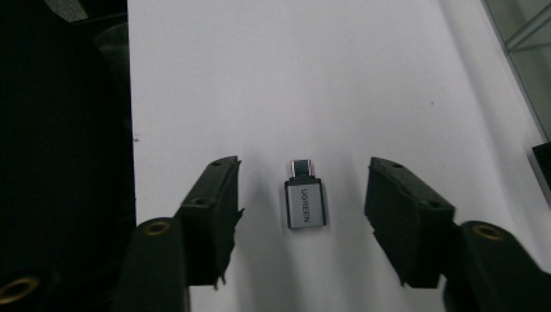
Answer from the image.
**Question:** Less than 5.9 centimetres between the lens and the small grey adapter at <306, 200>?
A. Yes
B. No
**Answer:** B

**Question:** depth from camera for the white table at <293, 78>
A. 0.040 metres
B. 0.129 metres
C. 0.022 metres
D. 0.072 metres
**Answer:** B

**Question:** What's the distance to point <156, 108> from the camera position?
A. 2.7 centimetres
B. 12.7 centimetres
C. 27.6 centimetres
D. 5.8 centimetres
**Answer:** B

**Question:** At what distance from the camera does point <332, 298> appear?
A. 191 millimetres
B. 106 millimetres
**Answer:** B

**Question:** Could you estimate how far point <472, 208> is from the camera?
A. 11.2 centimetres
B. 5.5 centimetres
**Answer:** A

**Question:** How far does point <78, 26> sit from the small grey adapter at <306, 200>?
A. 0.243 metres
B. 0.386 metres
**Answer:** B

